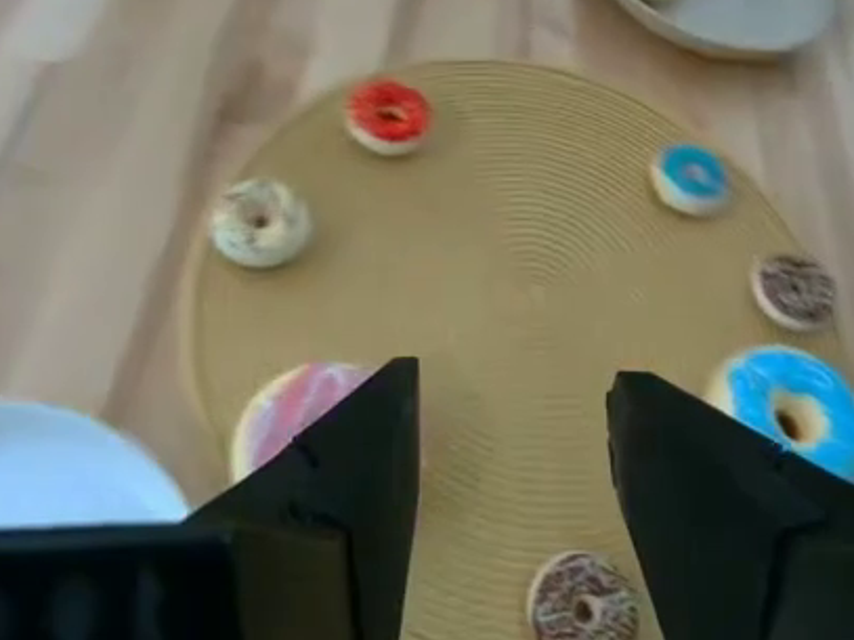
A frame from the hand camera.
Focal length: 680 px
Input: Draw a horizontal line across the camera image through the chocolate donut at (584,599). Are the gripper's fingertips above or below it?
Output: above
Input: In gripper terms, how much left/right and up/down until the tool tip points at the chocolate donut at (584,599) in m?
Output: right: 0.041 metres and down: 0.171 metres
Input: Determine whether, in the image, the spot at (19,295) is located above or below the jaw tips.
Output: above
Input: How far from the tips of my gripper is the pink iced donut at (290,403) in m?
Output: 0.205 metres
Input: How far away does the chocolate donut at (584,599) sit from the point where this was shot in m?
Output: 0.285 metres
